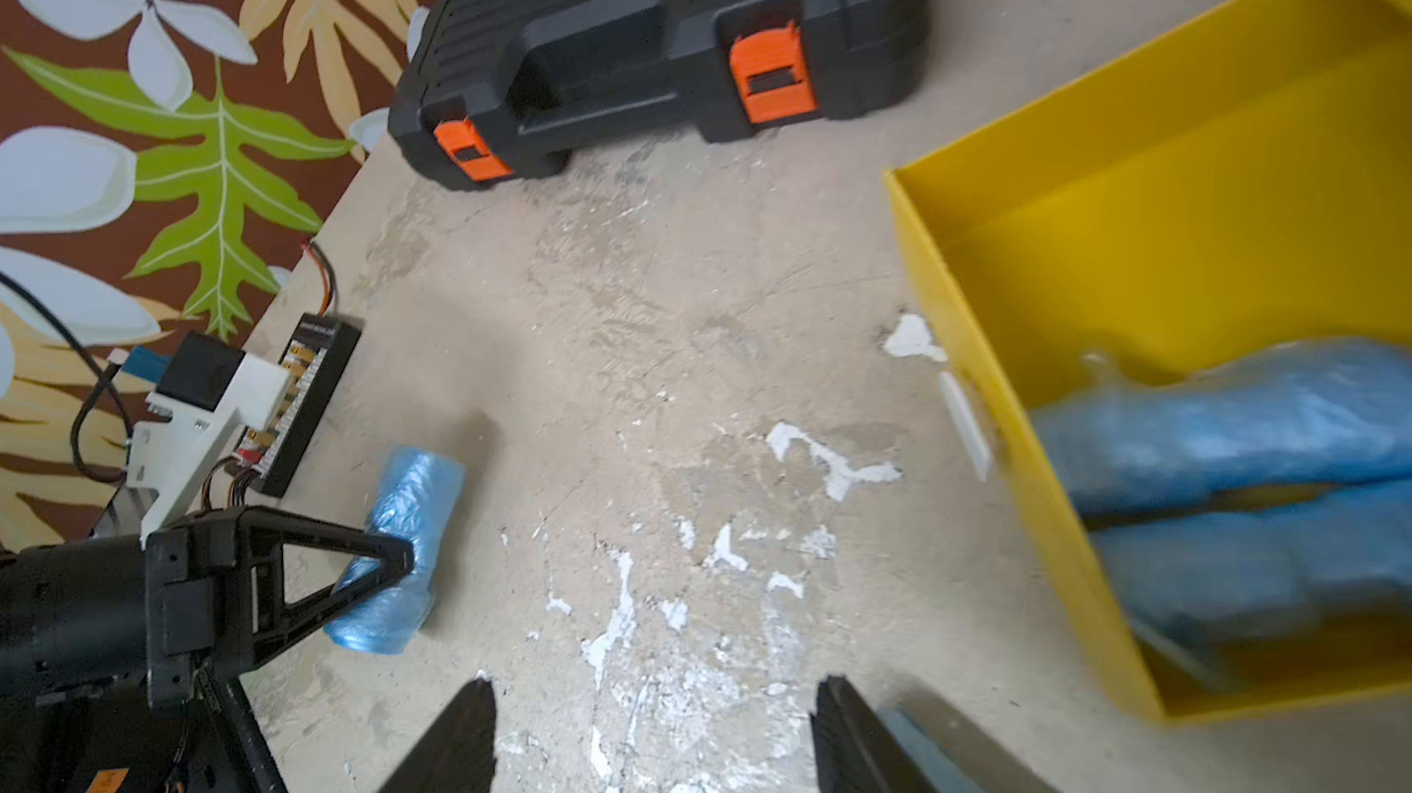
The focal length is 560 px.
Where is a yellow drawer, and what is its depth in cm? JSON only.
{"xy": [1203, 210], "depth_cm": 21.8}
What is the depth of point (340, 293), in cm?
50.5
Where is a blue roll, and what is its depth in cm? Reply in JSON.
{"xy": [1230, 437], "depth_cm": 16.7}
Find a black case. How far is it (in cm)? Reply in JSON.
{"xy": [579, 34], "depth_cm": 35.0}
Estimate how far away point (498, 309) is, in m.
0.40
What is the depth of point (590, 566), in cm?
29.2
